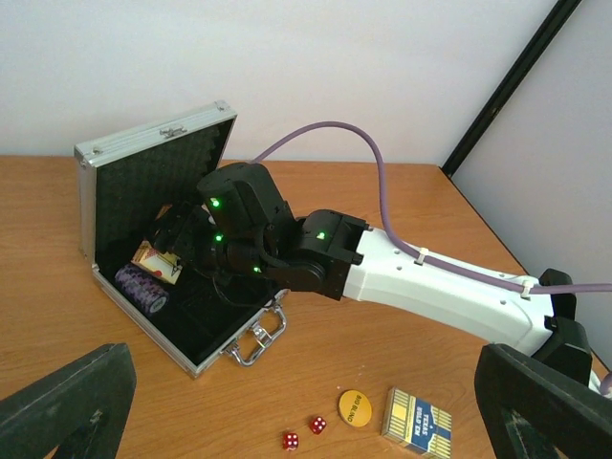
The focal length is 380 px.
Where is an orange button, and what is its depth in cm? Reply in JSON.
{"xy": [354, 408], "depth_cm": 50.6}
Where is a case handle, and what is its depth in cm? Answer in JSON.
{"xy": [278, 330], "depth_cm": 55.3}
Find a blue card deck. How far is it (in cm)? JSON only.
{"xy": [418, 421], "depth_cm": 50.7}
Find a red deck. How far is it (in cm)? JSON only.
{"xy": [158, 261], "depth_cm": 49.4}
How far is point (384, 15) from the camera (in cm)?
69.2
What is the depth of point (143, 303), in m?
0.492
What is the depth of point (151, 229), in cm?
47.9
